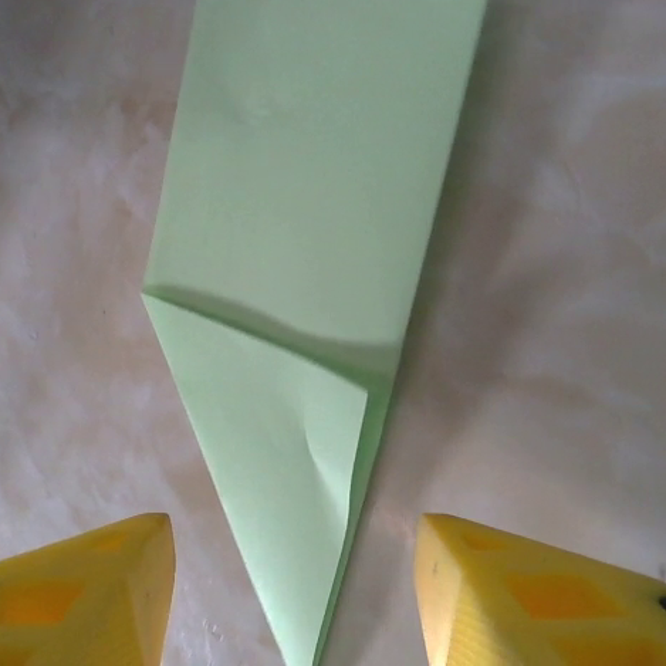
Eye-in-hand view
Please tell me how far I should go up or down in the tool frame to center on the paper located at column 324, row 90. up 0.07 meters
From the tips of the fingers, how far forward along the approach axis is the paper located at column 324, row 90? 0.10 meters
